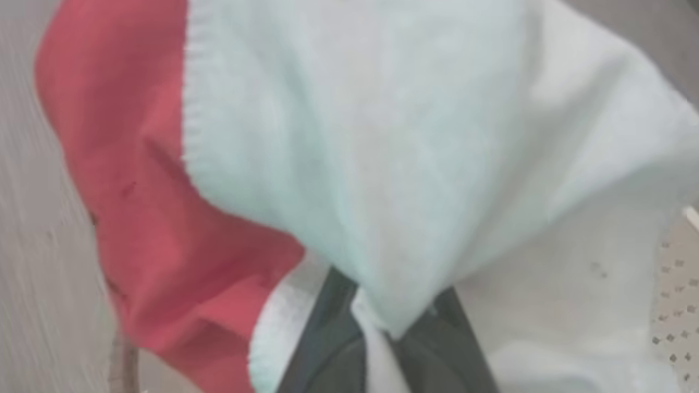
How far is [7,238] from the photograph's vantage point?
45.8cm

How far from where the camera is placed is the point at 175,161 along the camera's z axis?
10.1 centimetres

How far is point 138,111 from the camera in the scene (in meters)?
0.101

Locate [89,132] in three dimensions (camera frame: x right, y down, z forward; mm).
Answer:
(-48, -12, 103)

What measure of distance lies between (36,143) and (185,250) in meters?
0.450

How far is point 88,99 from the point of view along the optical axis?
3.96 inches

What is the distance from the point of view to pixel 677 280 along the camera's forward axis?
0.916 ft

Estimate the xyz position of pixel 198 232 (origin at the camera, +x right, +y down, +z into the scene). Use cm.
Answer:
(-2.9, 0.7, 10.6)

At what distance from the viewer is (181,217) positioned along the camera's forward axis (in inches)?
4.14

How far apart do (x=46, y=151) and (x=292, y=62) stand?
47.1 centimetres

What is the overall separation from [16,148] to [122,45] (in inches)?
18.13

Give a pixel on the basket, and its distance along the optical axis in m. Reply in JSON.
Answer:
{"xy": [697, 320], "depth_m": 0.272}

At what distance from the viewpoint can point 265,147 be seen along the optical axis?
0.088m

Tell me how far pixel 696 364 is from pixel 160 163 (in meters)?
0.294

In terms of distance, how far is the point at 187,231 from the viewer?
106 mm
